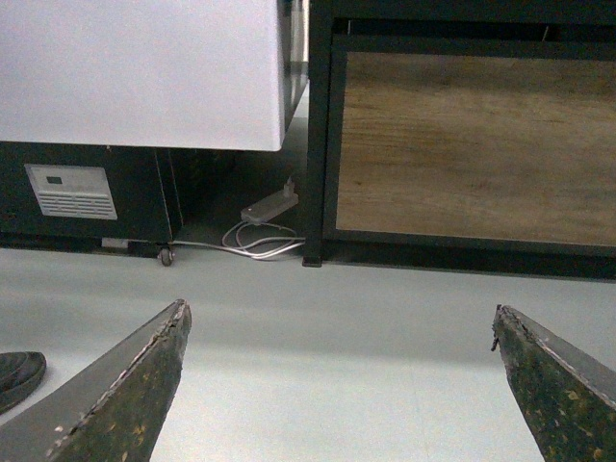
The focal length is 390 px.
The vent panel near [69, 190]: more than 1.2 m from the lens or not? No.
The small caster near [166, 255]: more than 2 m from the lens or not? No.
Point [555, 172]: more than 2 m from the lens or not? No.
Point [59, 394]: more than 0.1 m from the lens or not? No.
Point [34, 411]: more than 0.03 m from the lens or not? Yes.
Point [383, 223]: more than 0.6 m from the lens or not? Yes.
